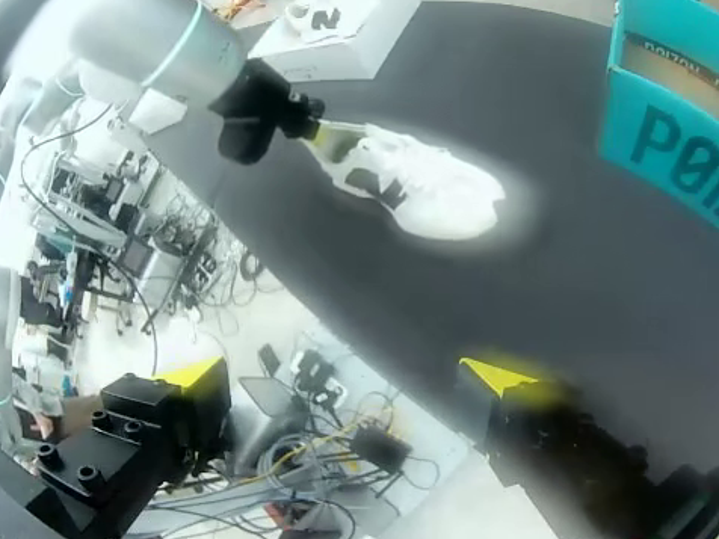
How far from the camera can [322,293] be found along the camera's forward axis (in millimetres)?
473

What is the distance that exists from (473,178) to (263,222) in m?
0.399

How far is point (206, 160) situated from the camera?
2.552 ft

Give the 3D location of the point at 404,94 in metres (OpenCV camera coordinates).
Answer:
(0.081, -0.305, 0.496)

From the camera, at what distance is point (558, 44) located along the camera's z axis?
1.202 feet

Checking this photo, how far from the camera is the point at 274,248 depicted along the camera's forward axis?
1.797 feet

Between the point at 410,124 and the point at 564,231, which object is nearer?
the point at 564,231

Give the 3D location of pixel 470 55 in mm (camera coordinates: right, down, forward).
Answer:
(204, -377, 449)

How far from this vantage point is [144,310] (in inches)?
88.12

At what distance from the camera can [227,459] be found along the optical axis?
1012mm

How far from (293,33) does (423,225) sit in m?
0.734

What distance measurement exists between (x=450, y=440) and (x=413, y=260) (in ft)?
2.609

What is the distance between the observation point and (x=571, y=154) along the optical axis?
0.335 m

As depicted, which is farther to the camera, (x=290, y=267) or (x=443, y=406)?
(x=290, y=267)

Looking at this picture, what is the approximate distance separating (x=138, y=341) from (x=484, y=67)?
2.945m

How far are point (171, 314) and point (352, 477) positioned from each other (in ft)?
5.711

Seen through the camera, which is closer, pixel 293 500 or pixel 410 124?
pixel 410 124

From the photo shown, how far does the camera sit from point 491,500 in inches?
31.83

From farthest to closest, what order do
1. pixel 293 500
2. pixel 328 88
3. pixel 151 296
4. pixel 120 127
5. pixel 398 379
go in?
1. pixel 120 127
2. pixel 151 296
3. pixel 293 500
4. pixel 328 88
5. pixel 398 379

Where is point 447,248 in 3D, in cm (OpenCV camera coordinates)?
(11.3, -2.6, 39.6)

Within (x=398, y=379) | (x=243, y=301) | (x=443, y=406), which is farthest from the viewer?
(x=243, y=301)

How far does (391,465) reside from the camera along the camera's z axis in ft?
3.098

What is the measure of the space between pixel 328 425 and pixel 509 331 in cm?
96.5
